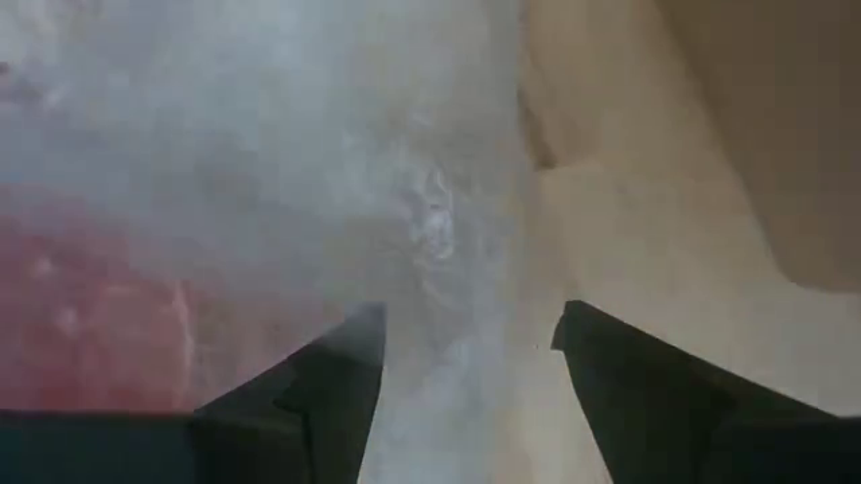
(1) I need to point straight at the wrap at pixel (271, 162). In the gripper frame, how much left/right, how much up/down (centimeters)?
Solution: left by 7.8 centimeters and up by 2.4 centimeters
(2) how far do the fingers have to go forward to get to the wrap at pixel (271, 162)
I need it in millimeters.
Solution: about 88 millimeters
